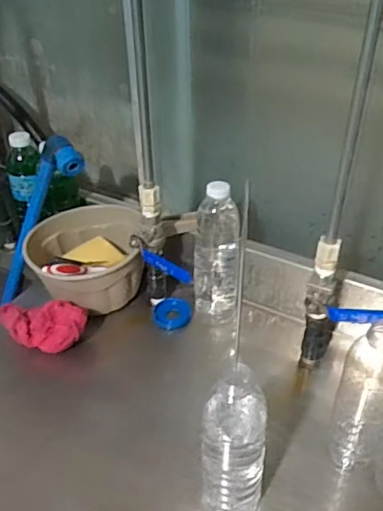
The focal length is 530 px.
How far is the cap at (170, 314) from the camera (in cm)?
80.2
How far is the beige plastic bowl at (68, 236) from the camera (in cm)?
80.7
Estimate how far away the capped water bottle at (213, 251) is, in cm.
75.4
